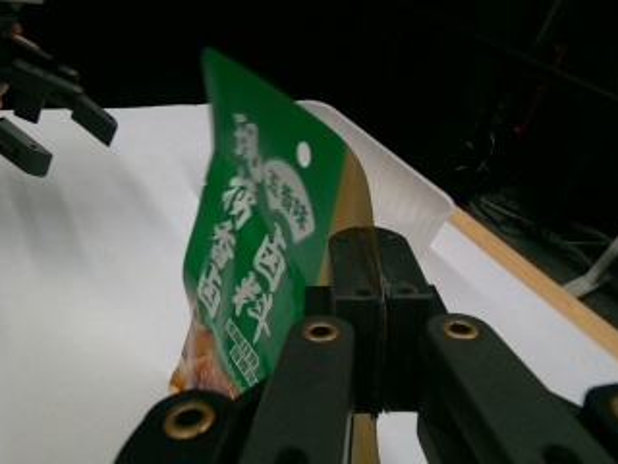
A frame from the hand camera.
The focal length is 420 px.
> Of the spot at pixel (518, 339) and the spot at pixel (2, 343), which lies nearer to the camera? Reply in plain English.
Comparing the spot at pixel (518, 339) and the spot at pixel (2, 343), the smaller distance from the camera belongs to the spot at pixel (2, 343).
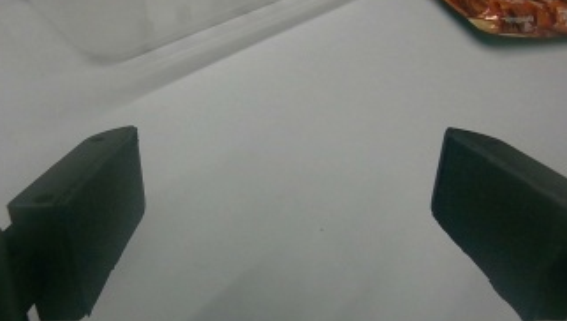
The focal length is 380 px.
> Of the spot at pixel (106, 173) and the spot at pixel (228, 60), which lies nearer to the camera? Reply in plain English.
Comparing the spot at pixel (106, 173) and the spot at pixel (228, 60), the smaller distance from the camera belongs to the spot at pixel (106, 173).
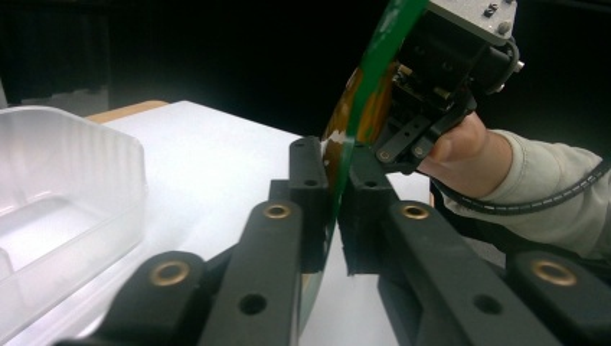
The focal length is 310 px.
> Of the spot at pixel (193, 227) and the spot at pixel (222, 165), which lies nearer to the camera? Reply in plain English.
Comparing the spot at pixel (193, 227) and the spot at pixel (222, 165), the smaller distance from the camera belongs to the spot at pixel (193, 227).
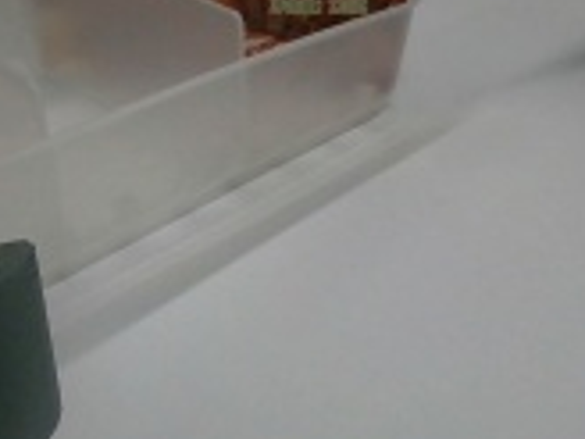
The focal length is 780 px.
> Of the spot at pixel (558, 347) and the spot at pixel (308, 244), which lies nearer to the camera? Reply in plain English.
Comparing the spot at pixel (558, 347) and the spot at pixel (308, 244), the smaller distance from the camera belongs to the spot at pixel (558, 347).
